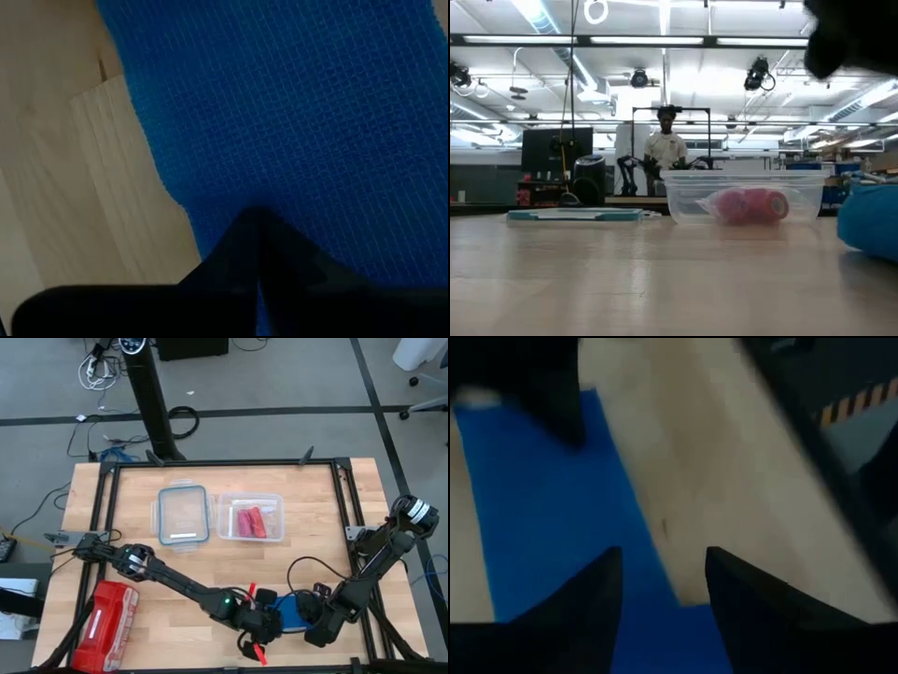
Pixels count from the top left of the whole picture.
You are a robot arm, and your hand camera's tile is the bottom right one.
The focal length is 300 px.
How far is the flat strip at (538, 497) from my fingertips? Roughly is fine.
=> 0.12 metres from the fingertips.
